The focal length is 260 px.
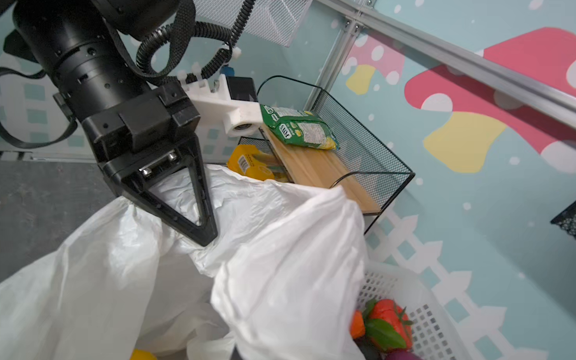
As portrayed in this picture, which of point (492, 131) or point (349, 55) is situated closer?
point (492, 131)

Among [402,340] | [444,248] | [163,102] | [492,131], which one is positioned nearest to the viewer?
[163,102]

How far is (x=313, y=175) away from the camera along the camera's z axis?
1.567ft

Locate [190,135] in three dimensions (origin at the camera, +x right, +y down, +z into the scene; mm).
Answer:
(-74, -32, 189)

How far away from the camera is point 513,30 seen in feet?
1.43

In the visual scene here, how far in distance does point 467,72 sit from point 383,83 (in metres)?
0.19

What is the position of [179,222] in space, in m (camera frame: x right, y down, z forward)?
(-0.078, 0.028, 0.184)

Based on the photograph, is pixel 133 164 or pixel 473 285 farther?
pixel 473 285

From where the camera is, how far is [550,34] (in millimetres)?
404

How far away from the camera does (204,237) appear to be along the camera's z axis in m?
0.19

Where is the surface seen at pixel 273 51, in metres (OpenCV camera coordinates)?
(-0.037, -0.292, 0.615)

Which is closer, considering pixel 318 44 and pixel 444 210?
pixel 444 210

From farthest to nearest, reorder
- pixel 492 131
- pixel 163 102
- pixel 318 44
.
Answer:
pixel 318 44
pixel 492 131
pixel 163 102

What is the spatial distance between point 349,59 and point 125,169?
0.66 metres

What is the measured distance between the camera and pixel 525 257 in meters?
0.43

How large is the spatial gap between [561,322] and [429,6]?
0.54m

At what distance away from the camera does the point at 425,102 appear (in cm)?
54.5

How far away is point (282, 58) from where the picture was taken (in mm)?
638

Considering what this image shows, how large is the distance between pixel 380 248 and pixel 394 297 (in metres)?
0.14

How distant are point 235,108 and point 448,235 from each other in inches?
18.71

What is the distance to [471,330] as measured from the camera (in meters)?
0.49

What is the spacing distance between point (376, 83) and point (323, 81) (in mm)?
154

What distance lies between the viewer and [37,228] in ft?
1.22
